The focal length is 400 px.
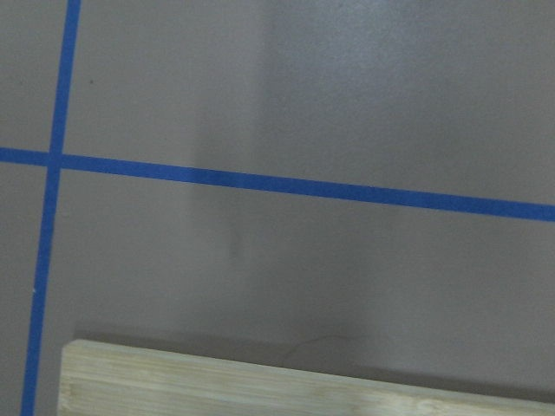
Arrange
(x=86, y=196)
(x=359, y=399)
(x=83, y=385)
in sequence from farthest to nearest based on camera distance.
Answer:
1. (x=86, y=196)
2. (x=83, y=385)
3. (x=359, y=399)

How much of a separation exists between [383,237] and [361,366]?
83 millimetres

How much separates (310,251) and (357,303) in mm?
45

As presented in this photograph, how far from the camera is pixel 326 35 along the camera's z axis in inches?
10.31

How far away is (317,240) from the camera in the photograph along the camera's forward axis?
0.26m

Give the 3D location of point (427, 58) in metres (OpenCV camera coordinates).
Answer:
(0.095, -0.094, 0.254)

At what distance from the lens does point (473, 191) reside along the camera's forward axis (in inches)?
9.82

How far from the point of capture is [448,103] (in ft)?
0.83

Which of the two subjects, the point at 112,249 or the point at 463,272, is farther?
the point at 112,249

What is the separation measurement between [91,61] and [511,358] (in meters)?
0.34

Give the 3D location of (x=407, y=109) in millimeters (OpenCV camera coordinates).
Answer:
(82, -62, 255)

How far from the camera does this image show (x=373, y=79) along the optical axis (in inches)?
10.15

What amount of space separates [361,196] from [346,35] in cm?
10.5

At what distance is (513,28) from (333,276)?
192 mm

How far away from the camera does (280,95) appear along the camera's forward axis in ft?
0.87

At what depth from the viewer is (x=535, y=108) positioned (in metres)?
0.25

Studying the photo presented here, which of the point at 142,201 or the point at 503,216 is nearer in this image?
the point at 503,216

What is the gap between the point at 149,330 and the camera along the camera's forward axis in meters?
0.27

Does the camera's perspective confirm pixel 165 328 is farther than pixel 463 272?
Yes

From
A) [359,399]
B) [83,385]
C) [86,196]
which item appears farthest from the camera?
[86,196]

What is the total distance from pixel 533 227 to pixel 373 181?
0.10m

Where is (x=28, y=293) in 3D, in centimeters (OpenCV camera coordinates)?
(-17.7, 6.1, 28.2)

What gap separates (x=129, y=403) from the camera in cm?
25.4
